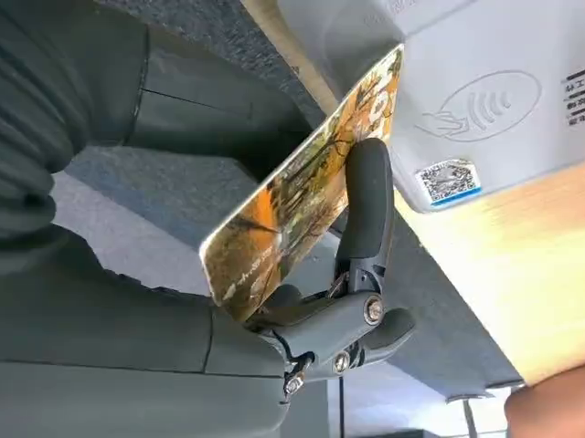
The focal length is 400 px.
What's the camera's distance to the sensor @ <505, 100>? (in inches) Return JSON. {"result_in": 4.9}
Distance, the sensor @ <505, 100> to the surface at <192, 224>? (in inches) Return JSON. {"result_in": 55.3}
I wonder if the surface at <192, 224> is further away from the camera than the surface at <490, 293>. Return JSON. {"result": true}
